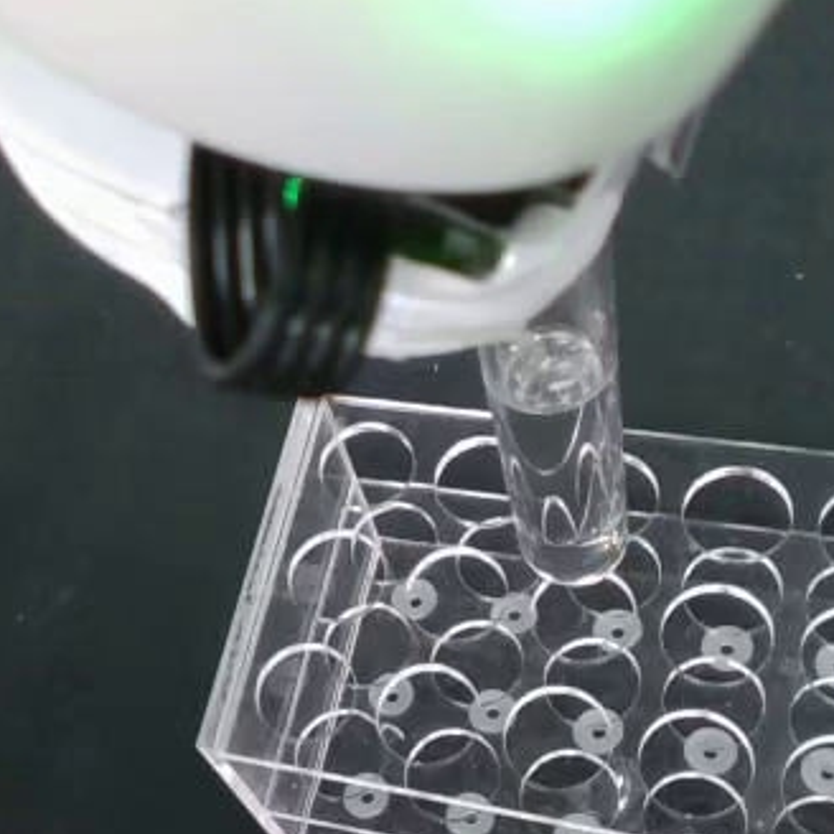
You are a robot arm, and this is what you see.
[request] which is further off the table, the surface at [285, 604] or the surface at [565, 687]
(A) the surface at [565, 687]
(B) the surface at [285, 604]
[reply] B
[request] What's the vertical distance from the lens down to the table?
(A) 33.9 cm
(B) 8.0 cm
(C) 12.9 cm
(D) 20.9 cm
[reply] A
